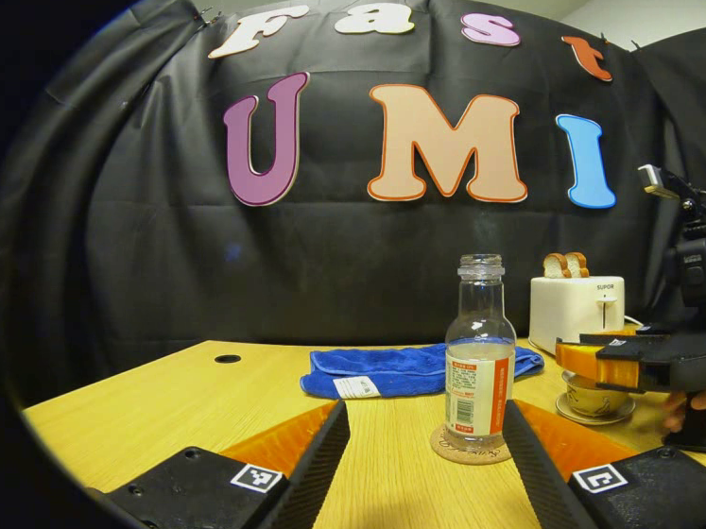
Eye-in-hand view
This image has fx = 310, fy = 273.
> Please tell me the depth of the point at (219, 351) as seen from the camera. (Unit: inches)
22.8 in
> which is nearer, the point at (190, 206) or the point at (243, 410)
The point at (243, 410)
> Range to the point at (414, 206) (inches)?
21.9 in
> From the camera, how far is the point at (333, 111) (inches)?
22.2 in
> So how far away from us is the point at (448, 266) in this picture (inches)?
22.1 in
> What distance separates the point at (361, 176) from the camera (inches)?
22.1 in
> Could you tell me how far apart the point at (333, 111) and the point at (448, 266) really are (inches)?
17.3 in
